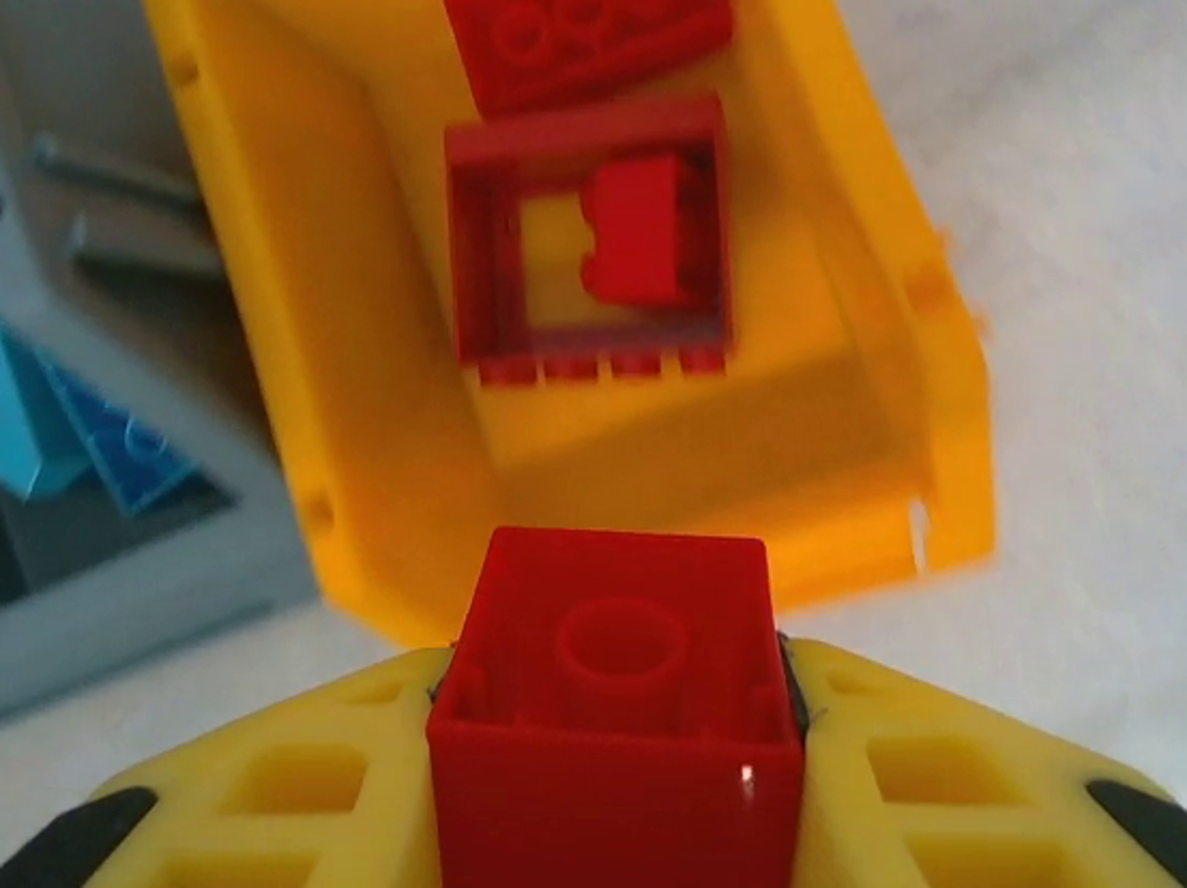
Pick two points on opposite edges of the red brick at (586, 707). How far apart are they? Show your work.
Physical size ≈ 3.2 cm
Opposite edges: (432, 707), (797, 707)
Size in the image = 797 - 432 = 365 px
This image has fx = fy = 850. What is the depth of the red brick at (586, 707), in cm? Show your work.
Distance from the camera = focal length × physical size / size in the image = 850 × 3.2 / 365 = 7.5 cm
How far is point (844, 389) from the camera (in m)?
0.206
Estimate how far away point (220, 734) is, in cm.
7.1
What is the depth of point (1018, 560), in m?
0.203
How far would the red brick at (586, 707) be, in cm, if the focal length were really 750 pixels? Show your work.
Distance from the camera = focal length × physical size / size in the image = 750 × 3.2 / 365 = 6.6 cm
